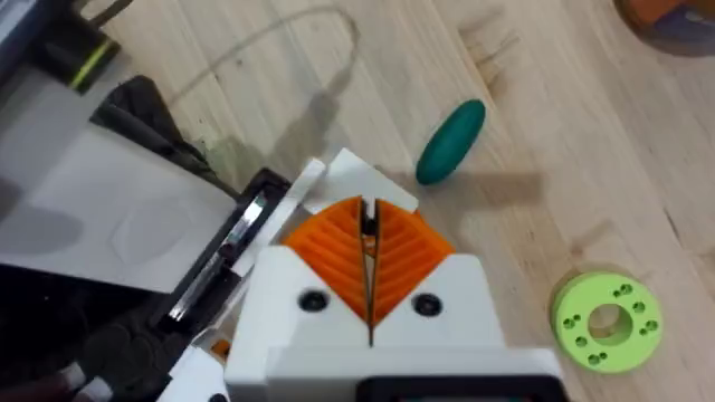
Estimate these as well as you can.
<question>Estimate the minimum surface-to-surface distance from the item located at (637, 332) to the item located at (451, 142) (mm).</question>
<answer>142</answer>
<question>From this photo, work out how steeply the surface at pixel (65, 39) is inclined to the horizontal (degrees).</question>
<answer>51</answer>
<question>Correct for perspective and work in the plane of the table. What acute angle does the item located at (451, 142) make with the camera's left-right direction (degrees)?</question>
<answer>54</answer>
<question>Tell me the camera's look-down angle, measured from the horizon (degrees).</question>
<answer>82</answer>
